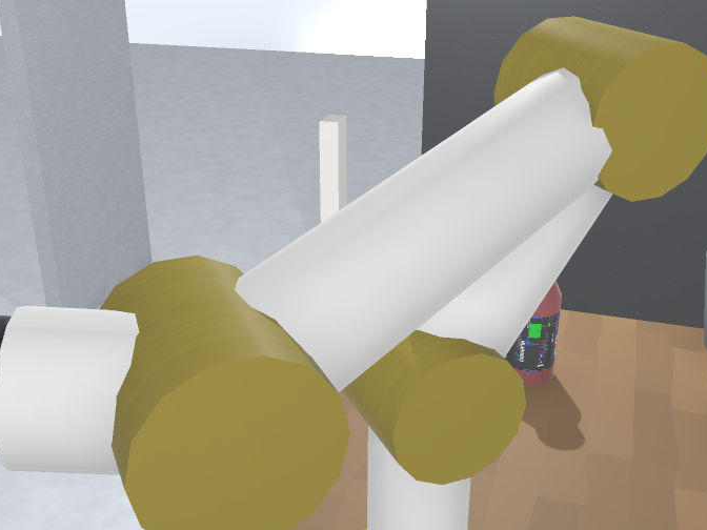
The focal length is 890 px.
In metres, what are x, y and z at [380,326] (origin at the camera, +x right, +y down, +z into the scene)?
(0.010, 0.024, 0.341)

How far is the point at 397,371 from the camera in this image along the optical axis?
0.452 meters

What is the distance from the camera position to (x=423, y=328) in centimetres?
46.5

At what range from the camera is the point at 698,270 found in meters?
1.228

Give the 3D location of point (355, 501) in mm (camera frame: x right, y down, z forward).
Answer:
(1, 176, 662)

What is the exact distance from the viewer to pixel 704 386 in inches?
31.79

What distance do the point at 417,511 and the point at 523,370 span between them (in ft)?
1.086

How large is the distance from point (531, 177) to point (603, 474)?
1.245 ft

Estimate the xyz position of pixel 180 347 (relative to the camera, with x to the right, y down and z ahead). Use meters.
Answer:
(-0.057, 0.027, 0.288)

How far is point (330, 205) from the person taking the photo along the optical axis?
273.5cm

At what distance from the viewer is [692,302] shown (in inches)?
49.13

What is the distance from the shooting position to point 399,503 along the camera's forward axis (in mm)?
496

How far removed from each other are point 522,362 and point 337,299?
50.0 cm

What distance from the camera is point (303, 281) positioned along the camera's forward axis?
0.330 metres

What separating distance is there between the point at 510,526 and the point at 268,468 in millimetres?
387

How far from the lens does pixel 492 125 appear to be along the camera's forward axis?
1.327 feet
